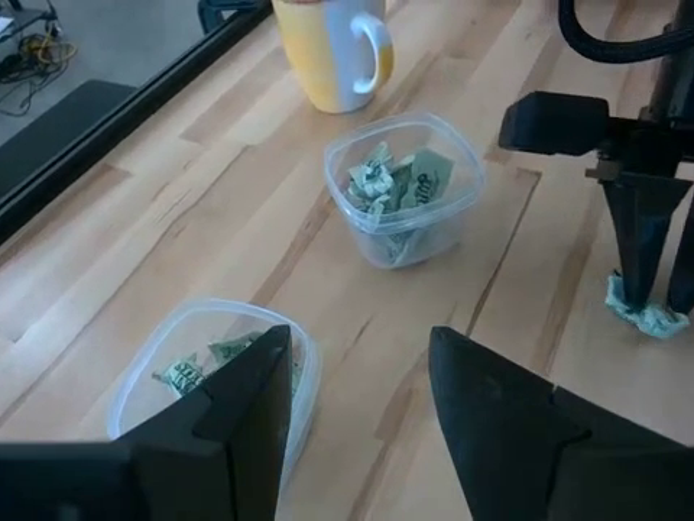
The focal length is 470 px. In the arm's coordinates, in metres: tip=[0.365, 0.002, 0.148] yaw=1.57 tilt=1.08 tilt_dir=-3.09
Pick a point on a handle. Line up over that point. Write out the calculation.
Handle: pixel (367, 26)
Going straight down, the gripper lands at: (371, 512)
Offset right in the picture ≈ 0.021 m
Offset up in the picture ≈ 0.288 m
Picture right, in the arm's axes = (cos(yaw), sin(yaw)) = (cos(1.57), sin(1.57)) = (0.001, 1.000)
Picture up, in the arm's axes = (-sin(yaw), cos(yaw)) = (-1.000, 0.001)
Move = offset right × picture right + offset up × picture up = 0.021 × (0.001, 1.000) + 0.288 × (-1.000, 0.001) = (-0.288, 0.021) m
Goal = tip + move = (0.365, 0.002) + (-0.288, 0.021) = (0.077, 0.023) m
Length of the move = √((-0.288)² + 0.021²) = 0.289 m
Lined up to begin with (within 0.02 m)? 0.289 ≥ 0.02, so no
